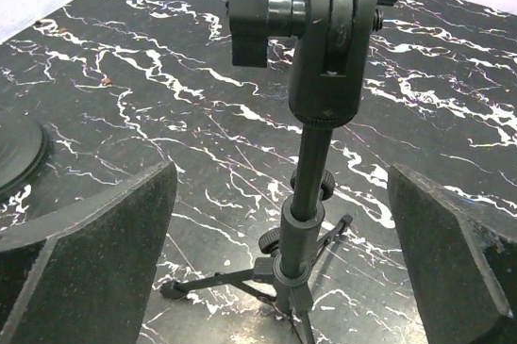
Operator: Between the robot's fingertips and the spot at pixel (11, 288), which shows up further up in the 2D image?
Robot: the robot's fingertips
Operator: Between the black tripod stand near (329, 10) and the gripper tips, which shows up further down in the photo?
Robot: the gripper tips
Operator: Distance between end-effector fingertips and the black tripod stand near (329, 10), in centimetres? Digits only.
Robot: 8.1
